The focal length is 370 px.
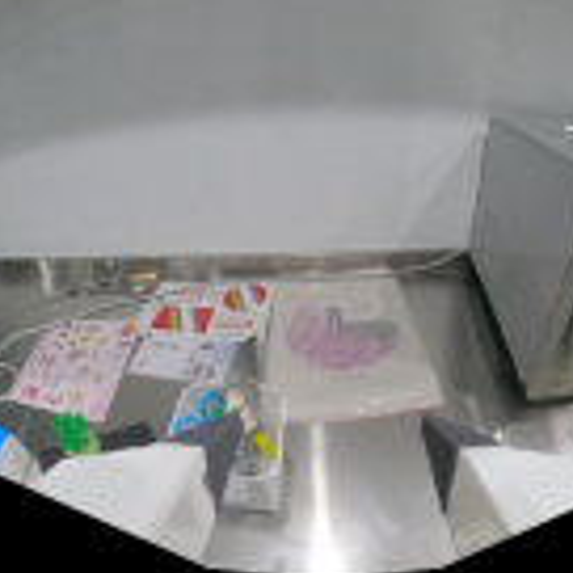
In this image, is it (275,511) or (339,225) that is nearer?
(275,511)

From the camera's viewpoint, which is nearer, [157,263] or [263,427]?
[263,427]

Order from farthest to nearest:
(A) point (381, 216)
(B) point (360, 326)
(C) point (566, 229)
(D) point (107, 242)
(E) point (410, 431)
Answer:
1. (D) point (107, 242)
2. (A) point (381, 216)
3. (B) point (360, 326)
4. (E) point (410, 431)
5. (C) point (566, 229)

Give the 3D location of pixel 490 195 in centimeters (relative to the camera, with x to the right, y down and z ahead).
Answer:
(32.8, -14.2, 51.6)

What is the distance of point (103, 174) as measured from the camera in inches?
24.23

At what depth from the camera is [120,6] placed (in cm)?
43.5

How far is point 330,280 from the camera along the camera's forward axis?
66.2cm

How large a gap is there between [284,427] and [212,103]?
1.606ft

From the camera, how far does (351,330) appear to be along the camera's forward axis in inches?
21.38

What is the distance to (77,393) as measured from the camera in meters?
0.45

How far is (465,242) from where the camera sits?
25.21 inches

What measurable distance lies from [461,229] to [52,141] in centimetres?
81.8

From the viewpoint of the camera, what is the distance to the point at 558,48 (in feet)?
1.33

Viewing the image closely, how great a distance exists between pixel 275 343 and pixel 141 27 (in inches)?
22.00

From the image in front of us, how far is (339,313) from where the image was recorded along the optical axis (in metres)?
0.58

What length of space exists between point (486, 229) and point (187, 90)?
0.55 m

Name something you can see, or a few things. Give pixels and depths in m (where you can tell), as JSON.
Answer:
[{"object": "shiny steel counter", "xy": [347, 473], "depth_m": 0.349}, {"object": "small clear container", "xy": [254, 452]}, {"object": "plain white wall", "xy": [233, 73], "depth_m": 0.506}]

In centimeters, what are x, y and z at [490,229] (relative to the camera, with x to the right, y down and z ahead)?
(32.5, -8.6, 52.0)
